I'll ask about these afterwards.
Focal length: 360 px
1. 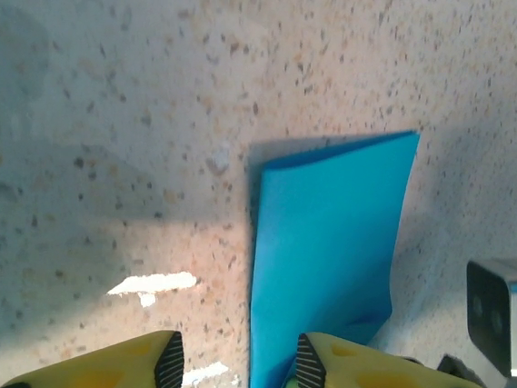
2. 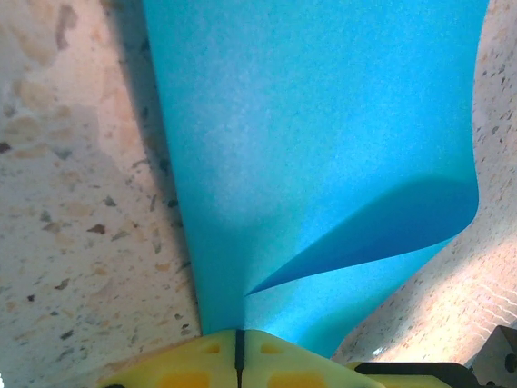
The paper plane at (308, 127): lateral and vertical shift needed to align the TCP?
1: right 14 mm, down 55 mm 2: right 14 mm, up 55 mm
2
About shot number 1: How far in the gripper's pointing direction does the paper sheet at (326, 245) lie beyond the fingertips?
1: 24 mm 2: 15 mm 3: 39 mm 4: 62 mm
4
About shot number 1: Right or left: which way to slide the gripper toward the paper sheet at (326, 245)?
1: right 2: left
1
